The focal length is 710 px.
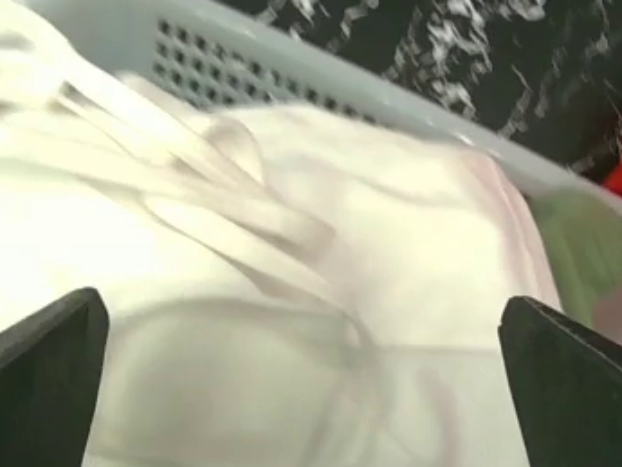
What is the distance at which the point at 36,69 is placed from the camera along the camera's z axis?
192 millimetres

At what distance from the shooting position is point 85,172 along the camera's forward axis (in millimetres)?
176

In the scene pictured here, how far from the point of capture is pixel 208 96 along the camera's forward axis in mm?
375

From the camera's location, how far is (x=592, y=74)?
507 mm

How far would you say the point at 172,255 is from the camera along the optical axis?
170 millimetres

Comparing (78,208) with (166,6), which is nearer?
(78,208)

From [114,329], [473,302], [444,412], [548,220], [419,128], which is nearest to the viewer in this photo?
[114,329]

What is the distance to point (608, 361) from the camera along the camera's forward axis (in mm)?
103

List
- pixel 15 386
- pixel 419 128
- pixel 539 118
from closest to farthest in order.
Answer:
1. pixel 15 386
2. pixel 419 128
3. pixel 539 118

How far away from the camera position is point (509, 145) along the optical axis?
330 mm

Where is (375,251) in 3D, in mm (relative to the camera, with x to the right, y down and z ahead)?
(20, 5, 214)

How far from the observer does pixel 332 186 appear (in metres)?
0.227

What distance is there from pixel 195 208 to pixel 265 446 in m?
0.060

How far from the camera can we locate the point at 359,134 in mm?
258

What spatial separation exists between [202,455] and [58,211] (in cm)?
6.8

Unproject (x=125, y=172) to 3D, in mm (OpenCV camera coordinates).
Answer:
(-47, -15, 176)

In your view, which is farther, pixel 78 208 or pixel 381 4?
pixel 381 4

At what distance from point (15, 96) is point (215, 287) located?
80 mm

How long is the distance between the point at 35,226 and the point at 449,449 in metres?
0.120

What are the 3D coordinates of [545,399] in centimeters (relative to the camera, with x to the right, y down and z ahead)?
(4.1, 2.9, 12.5)

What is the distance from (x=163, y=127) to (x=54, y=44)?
4.2 centimetres

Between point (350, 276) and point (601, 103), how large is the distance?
0.365m

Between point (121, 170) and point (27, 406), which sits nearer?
point (27, 406)
